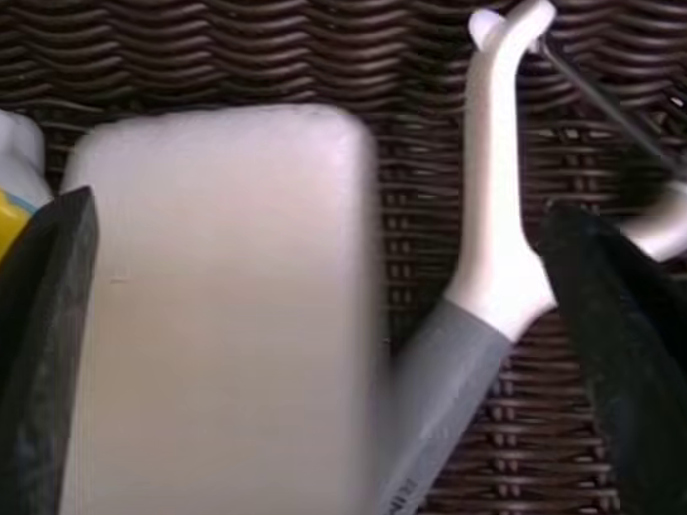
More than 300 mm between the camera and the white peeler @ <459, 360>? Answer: no
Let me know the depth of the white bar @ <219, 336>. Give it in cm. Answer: 16.0 cm
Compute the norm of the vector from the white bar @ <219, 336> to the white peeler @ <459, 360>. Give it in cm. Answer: 5.0 cm
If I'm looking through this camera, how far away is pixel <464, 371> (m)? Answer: 0.171 m
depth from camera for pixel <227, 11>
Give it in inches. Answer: 6.5 in
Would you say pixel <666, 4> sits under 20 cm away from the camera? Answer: yes
